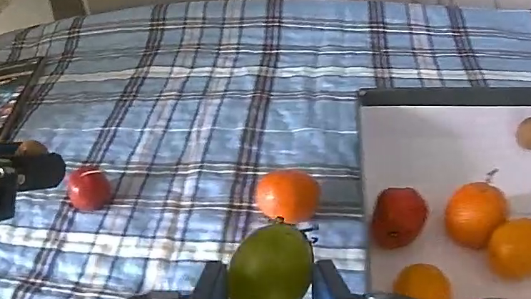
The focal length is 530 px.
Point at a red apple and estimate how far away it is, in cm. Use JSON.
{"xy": [88, 189], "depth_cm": 35.2}
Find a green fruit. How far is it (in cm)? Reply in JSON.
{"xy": [271, 266], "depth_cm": 14.2}
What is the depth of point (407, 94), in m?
0.376
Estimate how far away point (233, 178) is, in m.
0.377
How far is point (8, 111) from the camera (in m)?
0.473
